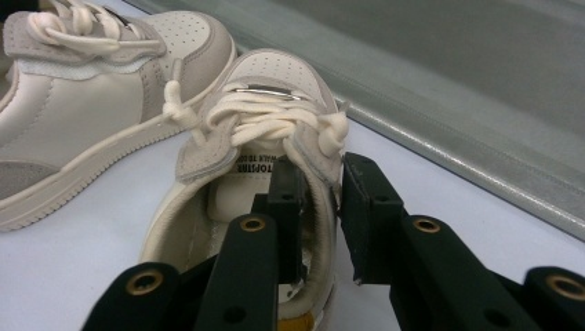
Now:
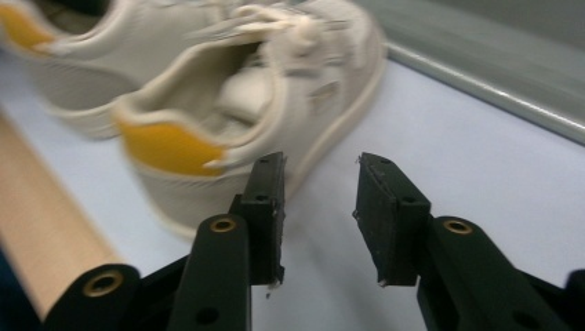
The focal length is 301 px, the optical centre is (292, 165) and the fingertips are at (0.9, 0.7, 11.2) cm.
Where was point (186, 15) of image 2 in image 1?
[116, 84]
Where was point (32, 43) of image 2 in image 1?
out of view
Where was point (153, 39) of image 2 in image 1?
[71, 118]
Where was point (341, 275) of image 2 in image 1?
out of view
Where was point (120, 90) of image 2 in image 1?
[31, 179]
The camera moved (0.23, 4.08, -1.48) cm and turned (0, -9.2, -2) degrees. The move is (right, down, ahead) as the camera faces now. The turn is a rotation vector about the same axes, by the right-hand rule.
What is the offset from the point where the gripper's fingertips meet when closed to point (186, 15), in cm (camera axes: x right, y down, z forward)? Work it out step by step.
In image 1: (116, 84)
Lens distortion: small
Without the rotation = (116, 84) rotated by (0, 9.2, 2) degrees = (178, 85)
Disparity in y = 85 − 15 = 70 px
Pixels from centre = 85 − 165 = -80 px
Depth = (focal length × move down − pixels from centre × move ahead) / disparity = (301 × 4.08 − (-80) × (-1.48)) / 70 = (1228.08 − 118.4) / 70 = 1109.68 / 70 = 15.9 cm
Right of the camera = (x − centre x) × depth / focal length = (186 − 292) × 15.9 / 301 = -5.6 cm
Down from the camera = (y − centre y) × depth / focal length = (15 − 165) × 15.9 / 301 = -7.9 cm
From the fingertips = (right, down, depth) − fingertips = (-5.6, -7.9, 15.9) − (0.9, 0.7, 11.2) = (-6.5, -8.6, 4.7) cm
Would the fingertips close on that exact spot? no
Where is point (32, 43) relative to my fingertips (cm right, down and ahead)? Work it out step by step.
In image 1: out of view, so can't triangulate
Depth ≈ 12.8 cm
Right of the camera = (x − centre x) × depth / focal length = (32 − 292) × 12.8 / 301 = -11.1 cm
Down from the camera = (y − centre y) × depth / focal length = (43 − 165) × 12.8 / 301 = -5.2 cm
From the fingertips = (right, down, depth) − fingertips = (-11.1, -5.2, 12.8) − (0.9, 0.7, 11.2) = (-12.0, -5.9, 1.6) cm
Would the fingertips close on that exact spot? no
